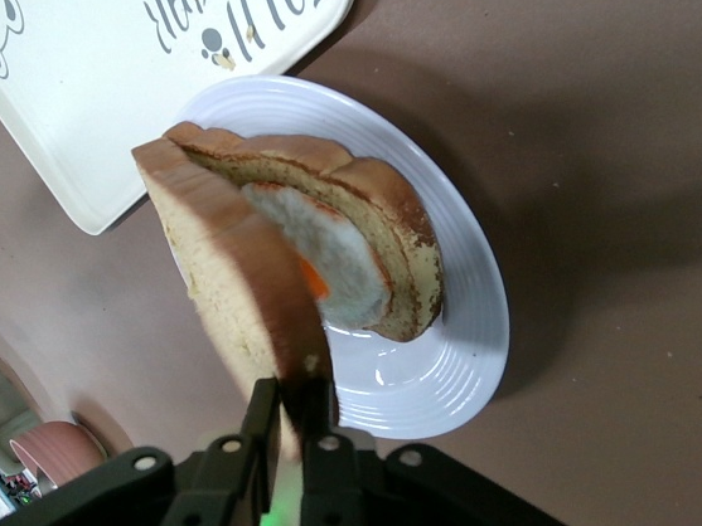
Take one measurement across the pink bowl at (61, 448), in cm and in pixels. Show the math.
True size ≈ 13.7 cm
Edges: (27, 467), (90, 433)
Size in pixels = √((90 − 27)² + (467 − 433)²) = 72 px
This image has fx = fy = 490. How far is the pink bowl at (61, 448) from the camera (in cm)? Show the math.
Distance from the camera = focal length × true size ÷ size in pixels = 490 × 13.7 ÷ 72 = 93.2 cm
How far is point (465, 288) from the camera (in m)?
0.208
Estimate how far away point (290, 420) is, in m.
0.150
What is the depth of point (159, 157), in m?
0.217
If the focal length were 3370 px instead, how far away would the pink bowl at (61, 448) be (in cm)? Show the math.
Distance from the camera = focal length × true size ÷ size in pixels = 3370 × 13.7 ÷ 72 = 641.2 cm
